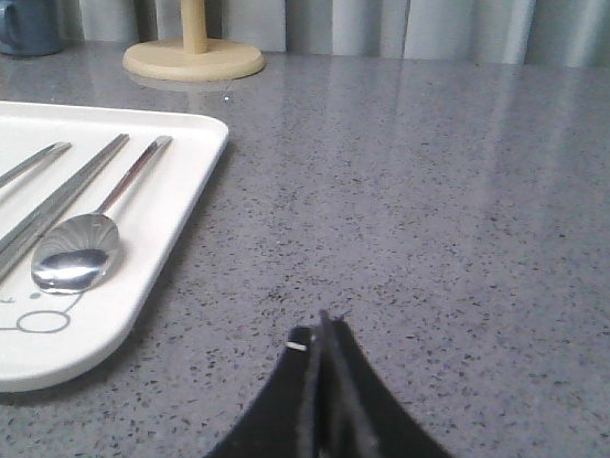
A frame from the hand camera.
the spot at pixel 514,208 / the spot at pixel 318,194 distance (metres): 0.120
real distance the spot at pixel 215,60 to the spot at pixel 398,319 (metres): 0.424
the spot at pixel 348,116 depth estimate (metres): 0.468
